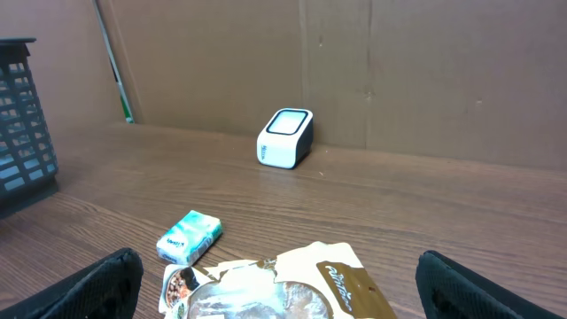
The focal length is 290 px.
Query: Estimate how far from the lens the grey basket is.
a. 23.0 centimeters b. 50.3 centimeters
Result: b.
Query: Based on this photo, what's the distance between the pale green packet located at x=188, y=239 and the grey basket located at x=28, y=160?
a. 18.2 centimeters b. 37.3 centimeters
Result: b.
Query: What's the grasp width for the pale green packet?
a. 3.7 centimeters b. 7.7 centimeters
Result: b.
